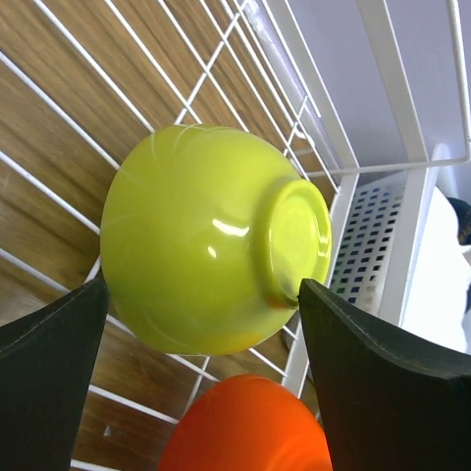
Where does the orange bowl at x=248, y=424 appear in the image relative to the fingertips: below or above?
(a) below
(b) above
(a)
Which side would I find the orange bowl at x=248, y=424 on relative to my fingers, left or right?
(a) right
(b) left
(a)
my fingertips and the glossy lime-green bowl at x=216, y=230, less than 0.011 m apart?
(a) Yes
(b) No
(b)
